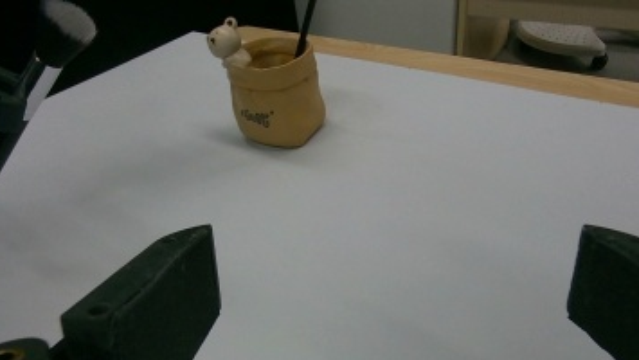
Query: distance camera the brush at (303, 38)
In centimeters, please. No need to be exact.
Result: approximately 33 cm
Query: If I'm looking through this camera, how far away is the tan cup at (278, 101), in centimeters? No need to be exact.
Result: approximately 33 cm
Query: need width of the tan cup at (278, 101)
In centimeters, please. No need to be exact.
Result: approximately 7 cm
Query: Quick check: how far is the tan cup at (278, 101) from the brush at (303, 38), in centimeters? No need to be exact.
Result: approximately 6 cm
